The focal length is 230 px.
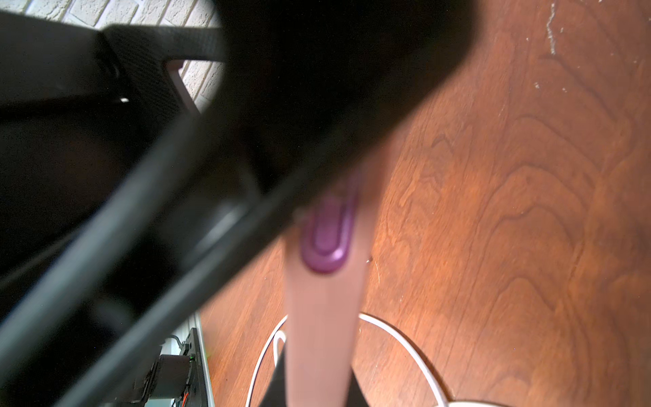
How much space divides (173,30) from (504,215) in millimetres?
211

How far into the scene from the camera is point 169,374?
41.2 cm

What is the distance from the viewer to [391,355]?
18.2 centimetres

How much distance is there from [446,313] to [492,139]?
0.132 m

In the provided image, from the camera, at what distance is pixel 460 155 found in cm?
19.8

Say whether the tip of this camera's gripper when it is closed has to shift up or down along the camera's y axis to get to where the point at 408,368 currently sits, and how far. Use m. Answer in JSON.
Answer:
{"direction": "down", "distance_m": 0.067}

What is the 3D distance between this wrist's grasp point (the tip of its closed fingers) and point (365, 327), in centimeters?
13.6

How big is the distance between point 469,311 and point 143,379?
0.515 m

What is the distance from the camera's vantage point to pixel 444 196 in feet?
0.643

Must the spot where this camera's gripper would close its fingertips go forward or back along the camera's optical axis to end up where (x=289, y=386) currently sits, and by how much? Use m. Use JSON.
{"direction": "back", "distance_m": 0.036}

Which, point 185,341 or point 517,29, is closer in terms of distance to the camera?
point 517,29

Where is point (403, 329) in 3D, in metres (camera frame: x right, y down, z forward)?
(0.072, 0.097, 0.183)

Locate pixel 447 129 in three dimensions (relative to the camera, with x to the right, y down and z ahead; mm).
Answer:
(127, -62, 217)

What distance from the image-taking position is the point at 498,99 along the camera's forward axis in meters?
0.190

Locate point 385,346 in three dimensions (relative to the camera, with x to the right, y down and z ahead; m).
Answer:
(0.059, 0.113, 0.189)

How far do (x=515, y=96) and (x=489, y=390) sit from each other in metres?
0.195

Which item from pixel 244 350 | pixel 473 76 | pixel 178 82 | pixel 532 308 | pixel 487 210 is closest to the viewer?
pixel 178 82

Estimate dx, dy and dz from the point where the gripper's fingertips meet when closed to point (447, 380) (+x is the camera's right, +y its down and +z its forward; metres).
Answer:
(0.087, 0.060, 0.055)

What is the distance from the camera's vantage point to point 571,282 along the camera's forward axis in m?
0.124

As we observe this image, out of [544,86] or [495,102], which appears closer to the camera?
[544,86]

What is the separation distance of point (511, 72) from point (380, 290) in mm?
206

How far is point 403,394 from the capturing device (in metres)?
0.166

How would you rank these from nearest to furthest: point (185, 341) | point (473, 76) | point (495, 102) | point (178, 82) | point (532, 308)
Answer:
point (178, 82) → point (532, 308) → point (495, 102) → point (473, 76) → point (185, 341)

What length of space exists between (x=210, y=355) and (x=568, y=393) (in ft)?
1.605

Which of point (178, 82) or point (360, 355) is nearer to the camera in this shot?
point (178, 82)

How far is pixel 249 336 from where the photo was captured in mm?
354

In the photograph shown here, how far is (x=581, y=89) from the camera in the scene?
5.93 inches
